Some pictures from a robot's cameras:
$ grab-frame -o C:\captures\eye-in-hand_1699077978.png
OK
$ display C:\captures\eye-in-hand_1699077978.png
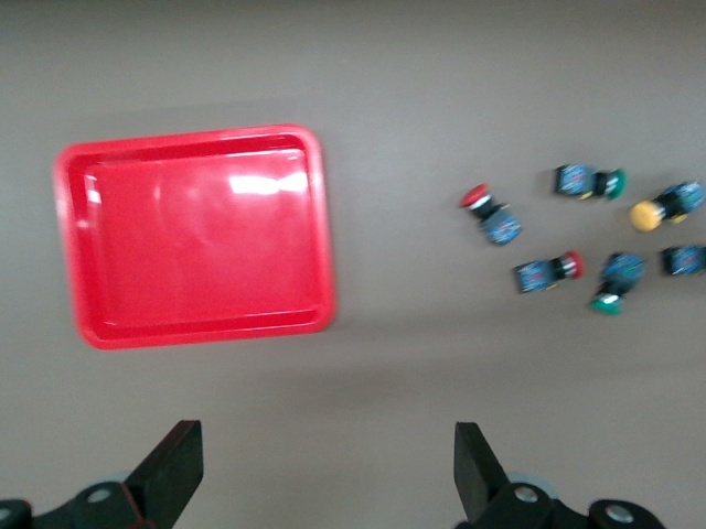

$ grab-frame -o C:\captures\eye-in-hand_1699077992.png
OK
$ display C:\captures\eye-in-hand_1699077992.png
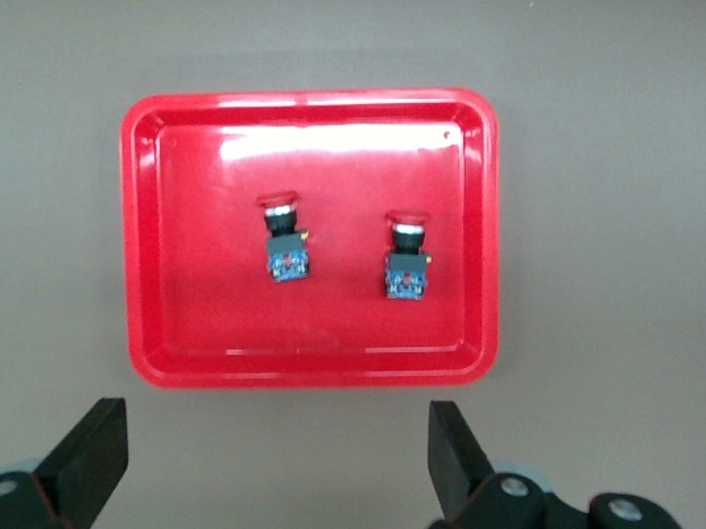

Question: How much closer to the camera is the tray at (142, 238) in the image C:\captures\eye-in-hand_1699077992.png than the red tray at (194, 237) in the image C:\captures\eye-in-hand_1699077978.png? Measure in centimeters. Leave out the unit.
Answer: 10.1

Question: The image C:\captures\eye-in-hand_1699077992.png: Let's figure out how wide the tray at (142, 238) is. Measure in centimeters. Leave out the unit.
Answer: 33.1

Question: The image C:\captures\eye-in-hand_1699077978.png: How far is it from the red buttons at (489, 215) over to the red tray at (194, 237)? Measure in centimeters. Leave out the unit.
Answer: 38.6

